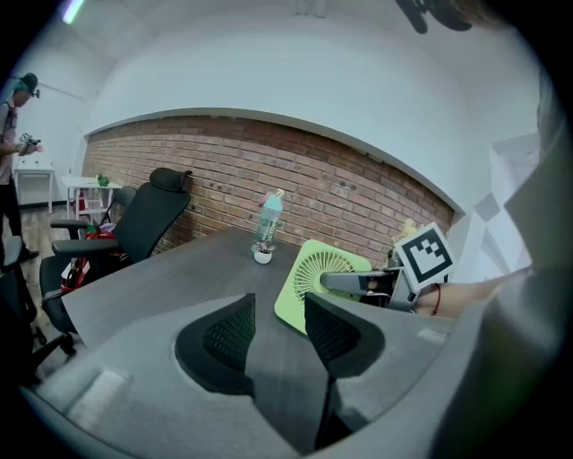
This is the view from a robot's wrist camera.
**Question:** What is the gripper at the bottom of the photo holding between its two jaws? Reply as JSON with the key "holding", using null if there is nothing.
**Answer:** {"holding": null}

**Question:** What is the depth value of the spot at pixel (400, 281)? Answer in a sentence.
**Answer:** The range from the camera to the spot at pixel (400, 281) is 12.8 centimetres.

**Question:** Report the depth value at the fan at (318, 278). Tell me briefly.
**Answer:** The fan at (318, 278) is at a depth of 23.1 centimetres.

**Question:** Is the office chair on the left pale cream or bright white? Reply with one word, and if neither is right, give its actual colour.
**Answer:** Black

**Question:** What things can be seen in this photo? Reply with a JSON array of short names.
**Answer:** ["table", "light green fan", "office chair", "brick wall", "person", "black gripper jaws", "black and white square marker", "teal and white object", "white side table"]

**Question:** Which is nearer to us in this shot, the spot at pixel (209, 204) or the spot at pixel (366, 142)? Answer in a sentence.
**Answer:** The nearer to the camera, of the spot at pixel (209, 204) and the spot at pixel (366, 142), is the spot at pixel (366, 142).

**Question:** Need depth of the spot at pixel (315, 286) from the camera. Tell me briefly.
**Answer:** The depth of the spot at pixel (315, 286) is 22.5 centimetres.

